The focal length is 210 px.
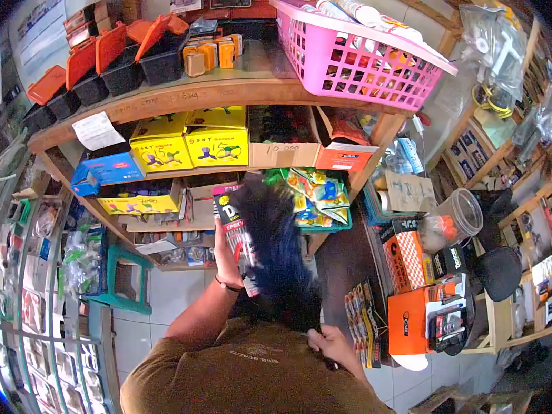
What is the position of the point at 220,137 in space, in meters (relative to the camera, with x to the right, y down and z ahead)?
(-0.130, -0.165, 0.475)

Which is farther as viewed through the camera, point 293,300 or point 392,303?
point 392,303

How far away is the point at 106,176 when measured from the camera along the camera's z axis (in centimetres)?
46.6

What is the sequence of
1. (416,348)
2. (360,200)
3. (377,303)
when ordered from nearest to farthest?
1. (416,348)
2. (377,303)
3. (360,200)

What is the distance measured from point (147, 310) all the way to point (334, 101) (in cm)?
150.4

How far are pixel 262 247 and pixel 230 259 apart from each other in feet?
0.193

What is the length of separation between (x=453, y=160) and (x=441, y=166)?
0.153 meters

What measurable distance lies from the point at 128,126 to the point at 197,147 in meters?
0.192

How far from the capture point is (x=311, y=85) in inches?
11.68

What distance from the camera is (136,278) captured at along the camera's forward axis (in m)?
1.042

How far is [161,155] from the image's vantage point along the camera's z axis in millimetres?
478

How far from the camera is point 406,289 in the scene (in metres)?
0.530

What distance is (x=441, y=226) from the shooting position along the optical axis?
537 millimetres

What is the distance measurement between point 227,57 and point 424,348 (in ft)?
2.789

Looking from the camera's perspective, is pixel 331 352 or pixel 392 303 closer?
pixel 331 352

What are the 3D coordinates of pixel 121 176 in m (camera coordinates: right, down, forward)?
(-0.448, -0.090, 0.492)

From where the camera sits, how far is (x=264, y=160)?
1.828ft

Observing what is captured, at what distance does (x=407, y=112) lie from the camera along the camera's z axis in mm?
408

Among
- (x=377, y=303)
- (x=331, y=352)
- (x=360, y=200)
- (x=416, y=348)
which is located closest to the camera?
(x=331, y=352)

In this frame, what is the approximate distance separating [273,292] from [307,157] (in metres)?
0.365

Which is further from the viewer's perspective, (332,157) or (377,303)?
(377,303)

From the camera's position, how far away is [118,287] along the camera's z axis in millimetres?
921

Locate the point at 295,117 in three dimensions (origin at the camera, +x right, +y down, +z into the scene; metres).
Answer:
(0.065, -0.297, 0.655)
